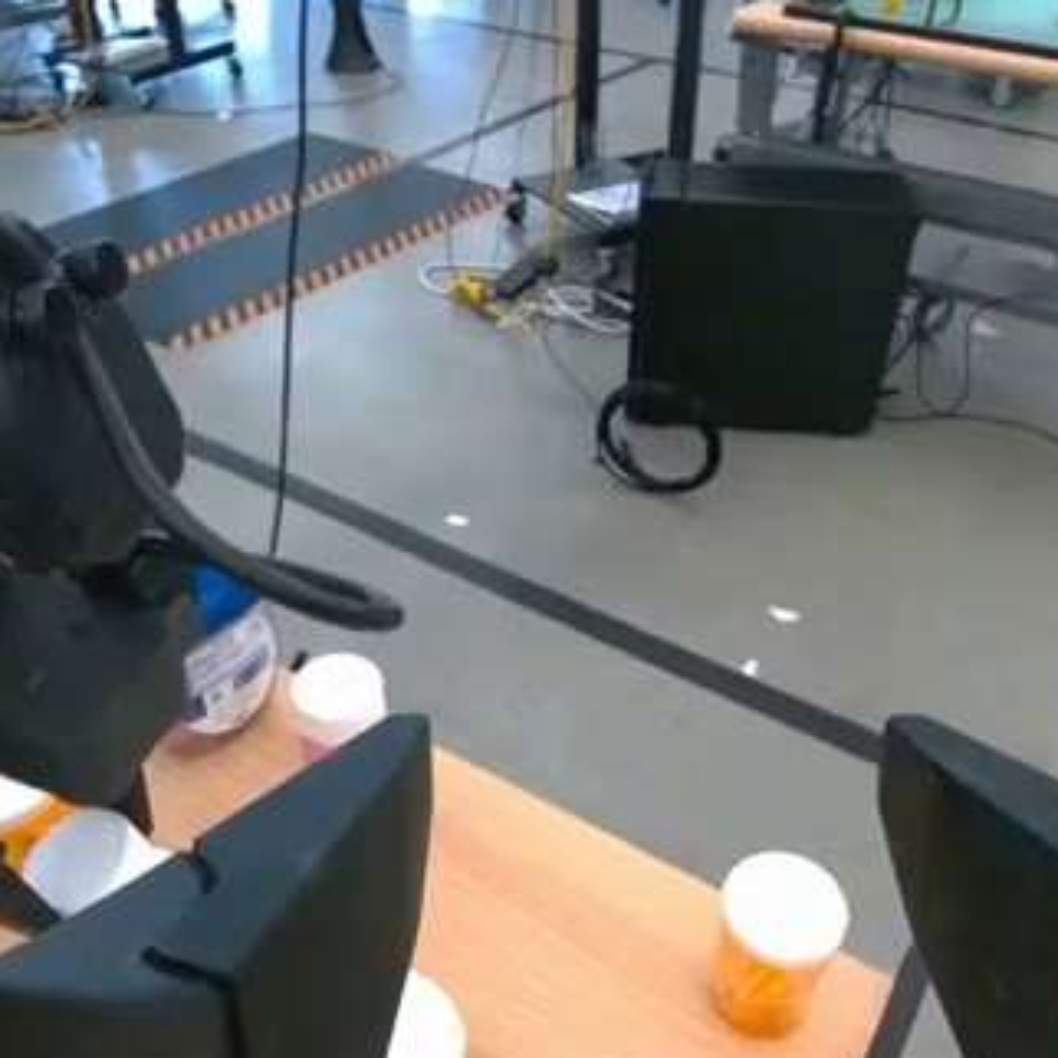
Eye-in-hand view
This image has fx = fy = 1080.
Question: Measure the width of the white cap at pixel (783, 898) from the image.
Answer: Something like 0.045m.

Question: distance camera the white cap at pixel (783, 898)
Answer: That's 0.397m.

